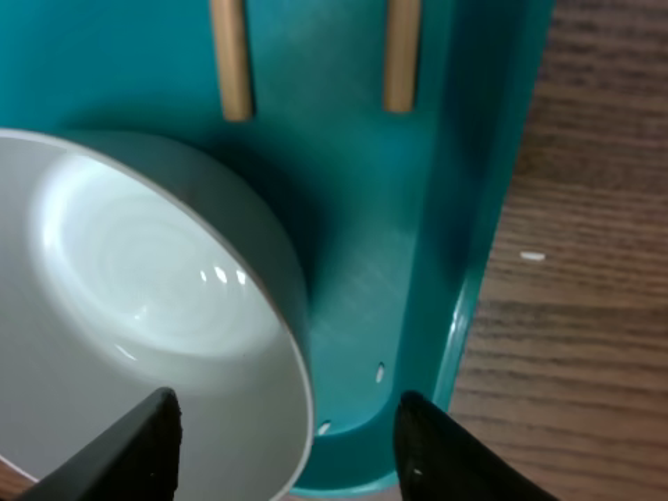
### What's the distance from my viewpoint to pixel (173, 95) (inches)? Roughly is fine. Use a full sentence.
Pixel (173, 95) has a depth from the camera of 5in.

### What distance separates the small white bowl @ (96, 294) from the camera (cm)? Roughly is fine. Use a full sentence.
Relative to the camera, the small white bowl @ (96, 294) sits at a depth of 15cm.

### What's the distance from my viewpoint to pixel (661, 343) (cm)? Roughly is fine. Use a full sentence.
The camera is separated from pixel (661, 343) by 13cm.

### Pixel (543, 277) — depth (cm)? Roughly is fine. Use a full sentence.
Measured from the camera, pixel (543, 277) is 13cm away.

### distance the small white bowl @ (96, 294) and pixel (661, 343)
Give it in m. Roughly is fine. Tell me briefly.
Straight-line distance, the small white bowl @ (96, 294) to pixel (661, 343): 0.17m.

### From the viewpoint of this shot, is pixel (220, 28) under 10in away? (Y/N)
Y

